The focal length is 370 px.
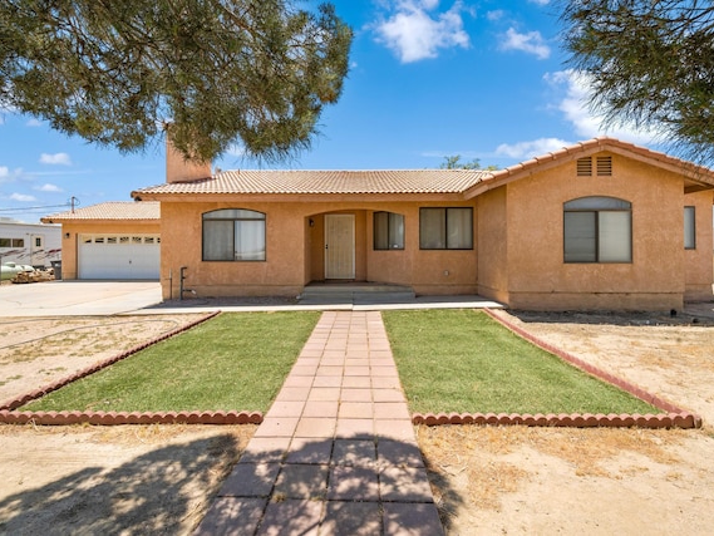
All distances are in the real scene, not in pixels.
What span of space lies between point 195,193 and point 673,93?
1273 centimetres

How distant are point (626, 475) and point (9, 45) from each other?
6513mm

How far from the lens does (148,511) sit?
2811mm

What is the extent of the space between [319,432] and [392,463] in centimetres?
91

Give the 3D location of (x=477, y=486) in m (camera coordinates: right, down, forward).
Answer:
(0.99, 1.79, 3.06)

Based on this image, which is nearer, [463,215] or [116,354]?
[116,354]

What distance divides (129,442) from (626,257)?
1247 cm

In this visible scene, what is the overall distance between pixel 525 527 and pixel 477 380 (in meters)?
2.72

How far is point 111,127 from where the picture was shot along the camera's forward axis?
418 centimetres

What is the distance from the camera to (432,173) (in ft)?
57.8

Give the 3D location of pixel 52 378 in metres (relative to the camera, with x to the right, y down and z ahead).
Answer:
(-4.68, 1.69, 5.72)

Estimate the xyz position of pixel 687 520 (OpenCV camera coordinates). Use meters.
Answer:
(2.39, 1.82, 2.69)

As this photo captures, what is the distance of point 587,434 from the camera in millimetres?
3895

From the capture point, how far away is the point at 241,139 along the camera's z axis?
4072 millimetres

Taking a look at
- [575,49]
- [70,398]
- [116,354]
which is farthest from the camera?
[116,354]

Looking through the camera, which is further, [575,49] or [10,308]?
[10,308]

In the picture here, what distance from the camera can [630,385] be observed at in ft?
16.4

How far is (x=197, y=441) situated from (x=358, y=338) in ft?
14.3

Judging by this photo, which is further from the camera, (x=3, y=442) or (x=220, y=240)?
(x=220, y=240)

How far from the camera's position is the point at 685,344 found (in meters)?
7.46

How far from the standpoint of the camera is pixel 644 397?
4678 millimetres

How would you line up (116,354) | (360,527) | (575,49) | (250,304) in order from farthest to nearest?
1. (250,304)
2. (116,354)
3. (575,49)
4. (360,527)

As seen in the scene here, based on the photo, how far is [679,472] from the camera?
3.26 metres
